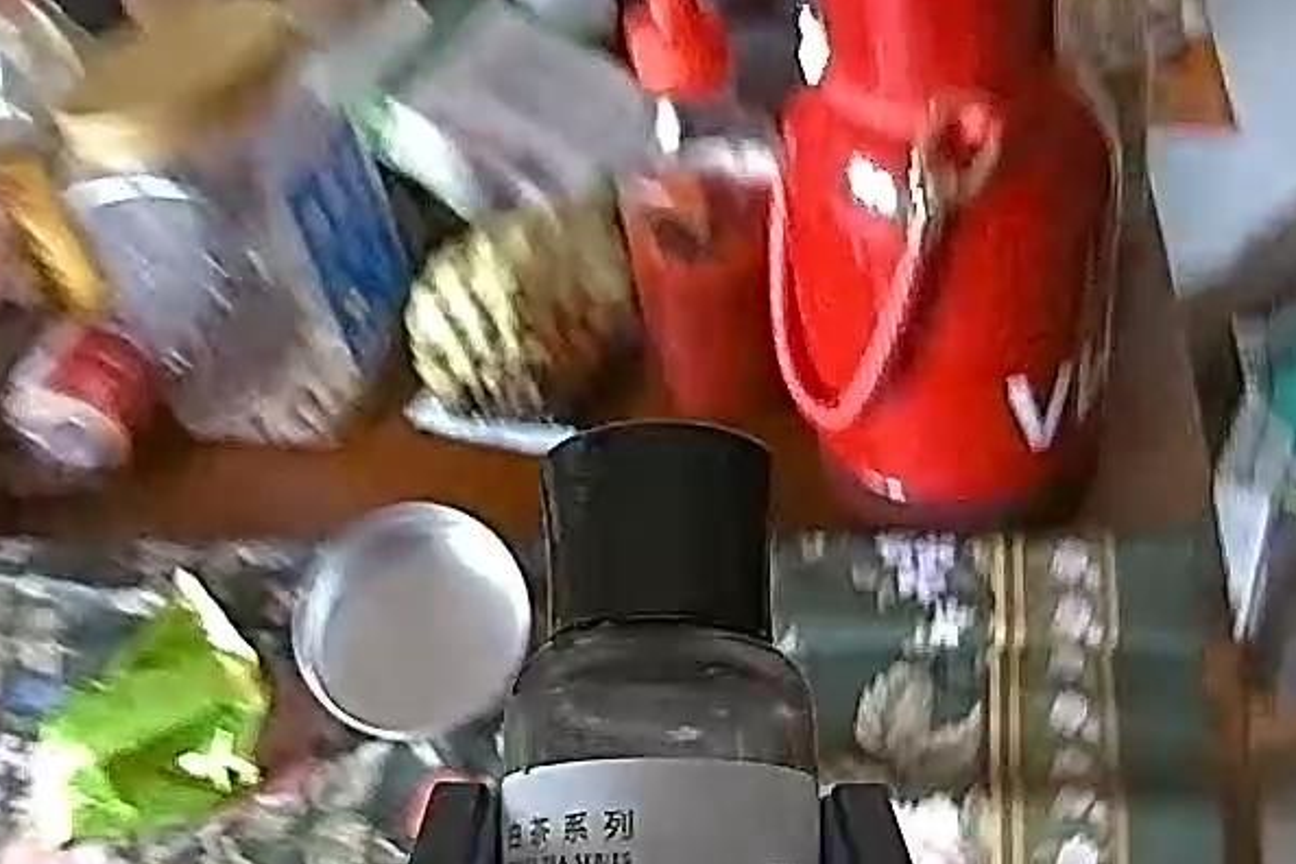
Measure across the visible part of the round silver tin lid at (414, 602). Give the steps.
Real span ≈ 7.3 cm
Opposite edges: (393, 739), (430, 502)
Span in the image = √((430 - 393)² + (739 - 502)²) = 240 px
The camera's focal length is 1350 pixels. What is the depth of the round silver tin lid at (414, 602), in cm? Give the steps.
Distance from the camera = focal length × real span / span in the image = 1350 × 7.3 / 240 = 41.1 cm
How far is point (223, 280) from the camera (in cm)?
46.5
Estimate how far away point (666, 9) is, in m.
0.386
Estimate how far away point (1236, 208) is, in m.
0.709
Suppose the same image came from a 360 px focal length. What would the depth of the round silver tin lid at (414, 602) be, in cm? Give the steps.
Distance from the camera = focal length × real span / span in the image = 360 × 7.3 / 240 = 10.9 cm
